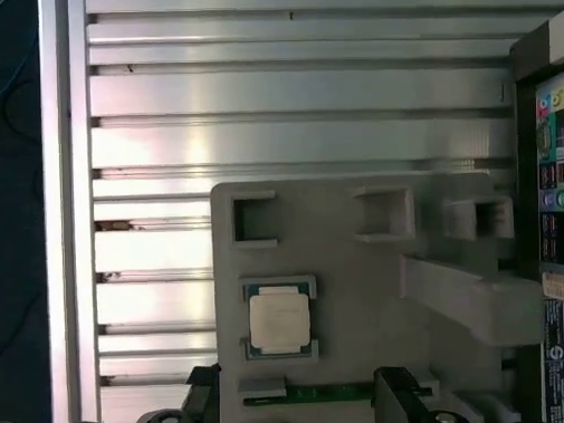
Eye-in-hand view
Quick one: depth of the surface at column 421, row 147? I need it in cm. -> 34.5 centimetres.
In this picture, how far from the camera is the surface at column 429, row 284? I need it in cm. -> 28.5 centimetres.
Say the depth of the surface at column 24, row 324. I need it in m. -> 1.124 metres.
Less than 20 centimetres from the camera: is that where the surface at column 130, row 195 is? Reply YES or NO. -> NO.
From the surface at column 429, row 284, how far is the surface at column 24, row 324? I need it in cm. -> 116.3 centimetres.
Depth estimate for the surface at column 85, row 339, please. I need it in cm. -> 33.1 centimetres.
